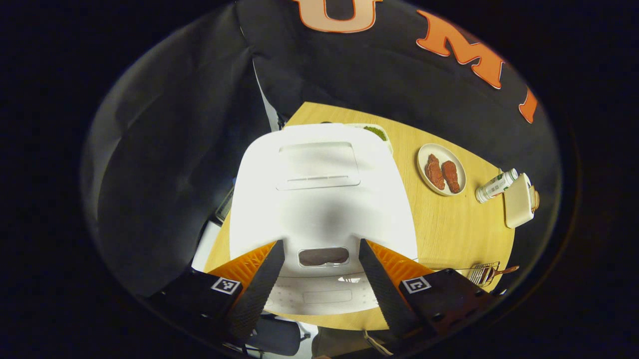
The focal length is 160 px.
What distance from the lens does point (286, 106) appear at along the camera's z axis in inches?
35.58

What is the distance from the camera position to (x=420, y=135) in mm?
505

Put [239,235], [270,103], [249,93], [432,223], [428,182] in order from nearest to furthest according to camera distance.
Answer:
[239,235] → [432,223] → [428,182] → [249,93] → [270,103]

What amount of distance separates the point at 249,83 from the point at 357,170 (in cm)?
87.5

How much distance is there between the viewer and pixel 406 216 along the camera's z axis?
0.171 m

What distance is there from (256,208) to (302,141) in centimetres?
12.6

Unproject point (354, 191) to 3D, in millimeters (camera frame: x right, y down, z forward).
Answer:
(43, 14, 191)

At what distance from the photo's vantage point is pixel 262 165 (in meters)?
0.214

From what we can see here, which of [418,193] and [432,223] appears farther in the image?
[418,193]

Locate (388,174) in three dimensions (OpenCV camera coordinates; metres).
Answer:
(0.094, -0.012, 0.202)

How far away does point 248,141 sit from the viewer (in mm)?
932

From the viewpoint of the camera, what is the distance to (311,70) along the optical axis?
0.573 metres

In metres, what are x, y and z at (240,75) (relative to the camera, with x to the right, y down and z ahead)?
(-0.404, -0.621, 0.564)

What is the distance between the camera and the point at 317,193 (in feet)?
0.628

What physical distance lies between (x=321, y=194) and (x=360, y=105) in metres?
0.637

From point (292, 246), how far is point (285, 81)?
2.964ft

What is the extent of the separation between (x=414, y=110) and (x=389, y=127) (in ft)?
0.549

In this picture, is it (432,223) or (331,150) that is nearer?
(331,150)

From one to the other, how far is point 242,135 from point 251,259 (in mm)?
923

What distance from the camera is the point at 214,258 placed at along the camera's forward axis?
0.325 m

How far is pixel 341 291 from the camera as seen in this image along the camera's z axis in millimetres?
132

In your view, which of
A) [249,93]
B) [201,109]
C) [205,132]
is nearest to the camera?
[201,109]
